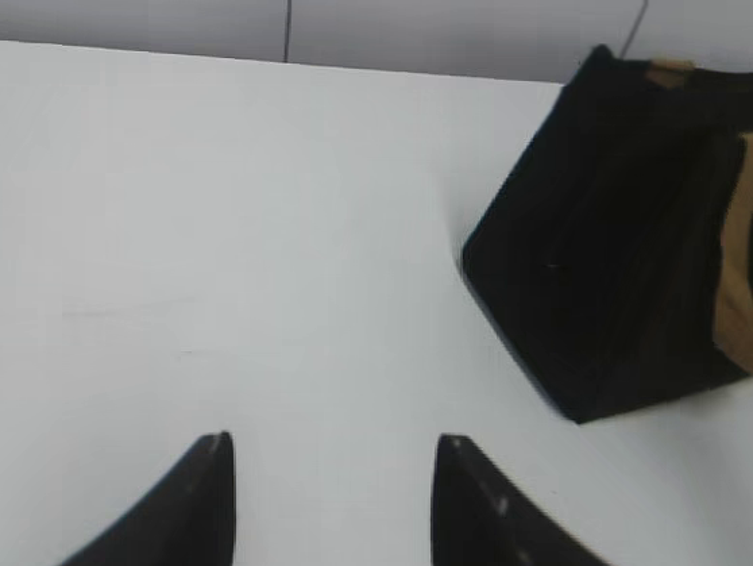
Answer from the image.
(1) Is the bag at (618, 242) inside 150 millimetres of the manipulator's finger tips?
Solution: nope
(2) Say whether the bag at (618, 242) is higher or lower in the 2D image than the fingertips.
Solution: higher
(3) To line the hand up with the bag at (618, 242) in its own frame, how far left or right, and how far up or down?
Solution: 156 millimetres right; 23 millimetres down
